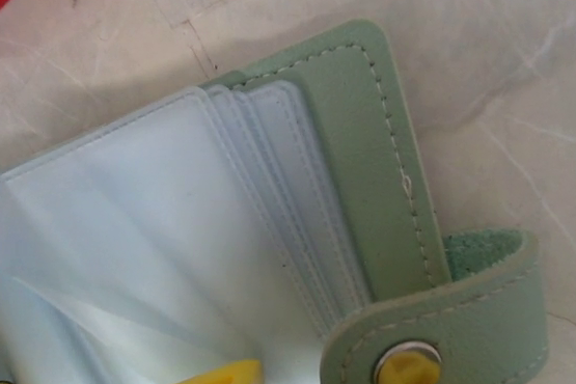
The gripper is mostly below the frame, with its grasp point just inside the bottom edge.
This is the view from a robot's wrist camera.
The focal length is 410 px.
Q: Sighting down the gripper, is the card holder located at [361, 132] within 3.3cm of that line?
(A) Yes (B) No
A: (B)
